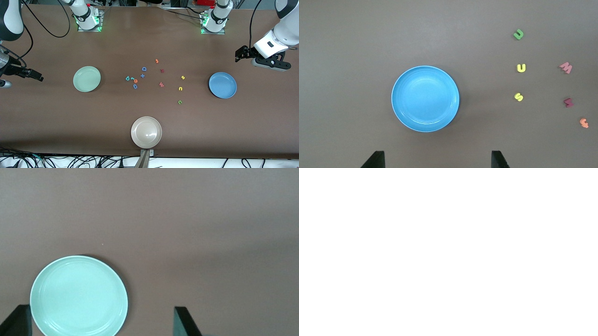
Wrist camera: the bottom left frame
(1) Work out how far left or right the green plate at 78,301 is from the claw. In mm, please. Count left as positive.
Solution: +75
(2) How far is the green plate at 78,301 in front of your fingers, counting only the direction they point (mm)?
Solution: 333
